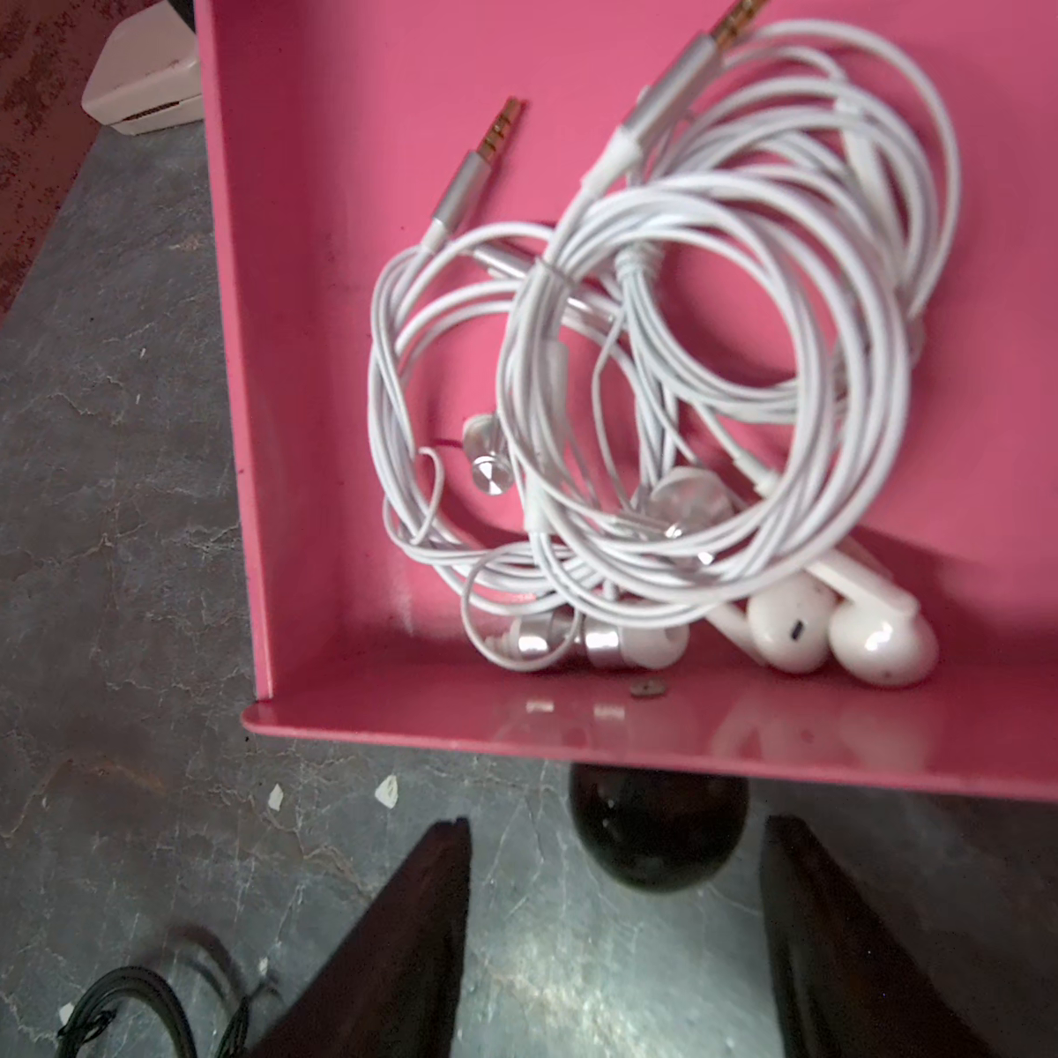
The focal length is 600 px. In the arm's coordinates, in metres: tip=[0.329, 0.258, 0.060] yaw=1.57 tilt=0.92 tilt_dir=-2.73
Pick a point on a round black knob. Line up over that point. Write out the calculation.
Round black knob: pixel (660, 824)
Going straight down, the gripper lands at: (622, 851)
Error right in the image: about 0.007 m
Error up in the image: about 0.004 m
Image right, in the arm's axes = (cos(yaw), sin(yaw)) = (cos(1.57), sin(1.57)) = (0.001, 1.000)
Image up, in the arm's axes = (-sin(yaw), cos(yaw)) = (-1.000, 0.001)
Move = error right * image right + error up * image up = 0.007 * (0.001, 1.000) + 0.004 * (-1.000, 0.001) = (-0.004, 0.007) m
Goal = tip + move = (0.329, 0.258) + (-0.004, 0.007) = (0.325, 0.265) m
Length of the move = sqrt((-0.004)^2 + 0.007^2) = 0.008 m
Lined up to begin with (within 0.02 m)? 0.008 < 0.02, so yes
